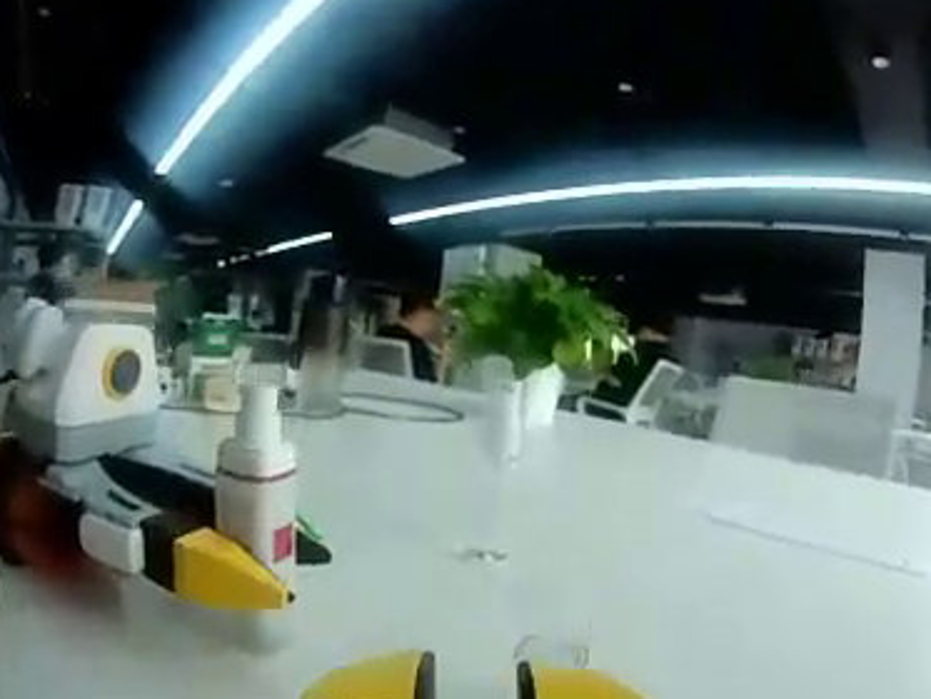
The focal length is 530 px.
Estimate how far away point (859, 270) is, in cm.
421.8
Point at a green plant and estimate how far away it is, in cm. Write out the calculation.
Location: (535, 315)
Edge pixels: (537, 268), (540, 368)
Size in the image = sqrt((540 - 537)**2 + (368 - 268)**2) = 100 px
Real size ~ 18.9 cm
Depth = focal length * real size / size in the image = 530 * 18.9 / 100 = 100.2 cm
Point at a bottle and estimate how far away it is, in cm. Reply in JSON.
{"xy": [253, 458], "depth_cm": 18.9}
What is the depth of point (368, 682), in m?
0.086
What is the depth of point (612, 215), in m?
4.781
